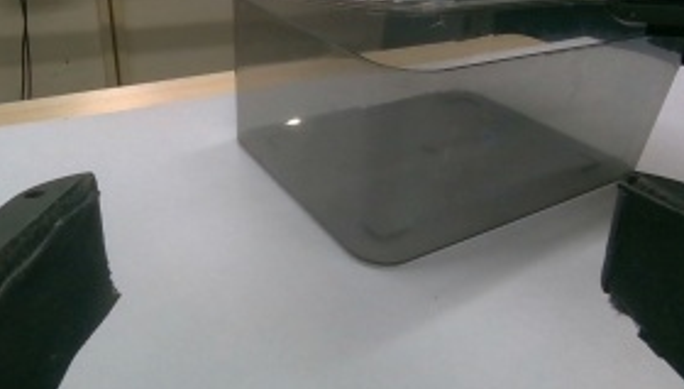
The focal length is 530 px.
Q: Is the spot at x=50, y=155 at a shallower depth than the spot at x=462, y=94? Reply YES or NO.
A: NO
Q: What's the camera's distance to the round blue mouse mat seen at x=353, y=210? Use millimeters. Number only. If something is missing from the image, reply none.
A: none
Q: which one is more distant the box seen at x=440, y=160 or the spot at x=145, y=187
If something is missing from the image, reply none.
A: spot at x=145, y=187
